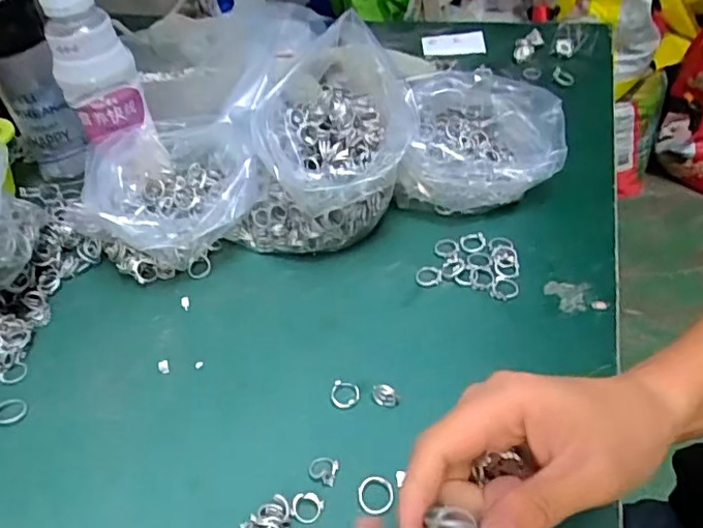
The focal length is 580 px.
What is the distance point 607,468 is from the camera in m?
0.21

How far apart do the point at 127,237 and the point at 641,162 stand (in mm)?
1584

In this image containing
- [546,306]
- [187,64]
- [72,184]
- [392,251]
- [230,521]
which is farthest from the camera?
[187,64]

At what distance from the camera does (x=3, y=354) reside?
43.7 centimetres

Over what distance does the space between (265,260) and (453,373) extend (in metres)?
0.20

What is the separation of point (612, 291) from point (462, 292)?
11.3cm

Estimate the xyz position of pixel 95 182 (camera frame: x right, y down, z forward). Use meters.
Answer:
(-0.210, -0.065, 0.474)

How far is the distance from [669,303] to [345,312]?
1101mm

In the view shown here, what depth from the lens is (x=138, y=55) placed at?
0.82 metres

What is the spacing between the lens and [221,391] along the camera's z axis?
1.379 ft

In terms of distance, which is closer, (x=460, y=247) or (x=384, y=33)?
(x=460, y=247)

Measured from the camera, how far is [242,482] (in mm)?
365

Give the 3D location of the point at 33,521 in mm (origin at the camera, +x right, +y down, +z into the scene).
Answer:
(-205, 165, 351)

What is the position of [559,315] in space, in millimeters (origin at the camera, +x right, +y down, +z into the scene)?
(158, 40, 444)

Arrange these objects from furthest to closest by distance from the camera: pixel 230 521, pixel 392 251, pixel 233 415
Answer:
pixel 392 251 → pixel 233 415 → pixel 230 521

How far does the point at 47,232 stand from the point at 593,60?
0.62 meters

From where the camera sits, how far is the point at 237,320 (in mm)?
467

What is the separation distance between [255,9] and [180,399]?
1.552 feet

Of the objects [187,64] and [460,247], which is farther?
[187,64]

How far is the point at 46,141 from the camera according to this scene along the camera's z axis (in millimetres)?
584

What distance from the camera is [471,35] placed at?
78.7cm

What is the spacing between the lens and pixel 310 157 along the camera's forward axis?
1.586 ft

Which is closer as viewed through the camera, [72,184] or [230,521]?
[230,521]
